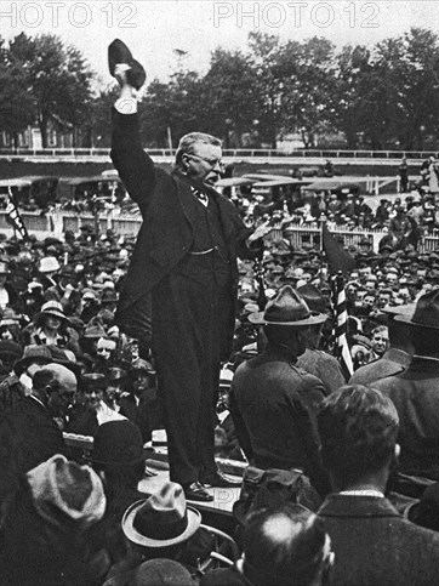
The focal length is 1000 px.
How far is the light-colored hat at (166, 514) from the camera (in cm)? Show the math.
Endpoints: (126, 539), (187, 500)
Actual size ≈ 29.3 cm
Size in pixels = √((187 − 126)² + (539 − 500)²) = 72 px
Distance from the camera = focal length × actual size / size in pixels = 1000 × 29.3 / 72 = 406.9 cm
